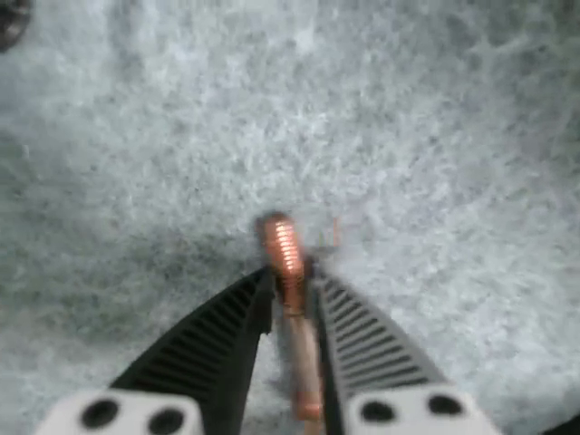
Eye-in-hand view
Find the distance between the surface at (423, 336) and the camera.
=> about 135 millimeters
How far back from the lens is the surface at (108, 343)?
=> about 141 millimeters
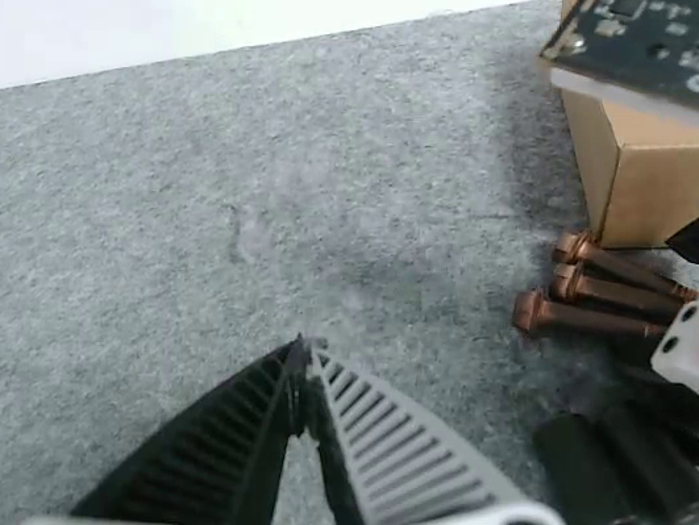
Find the distance between the surface at (499, 151) and the camera.
=> about 305 millimeters
How far back from the lens is the surface at (400, 319)?
=> about 242 millimeters
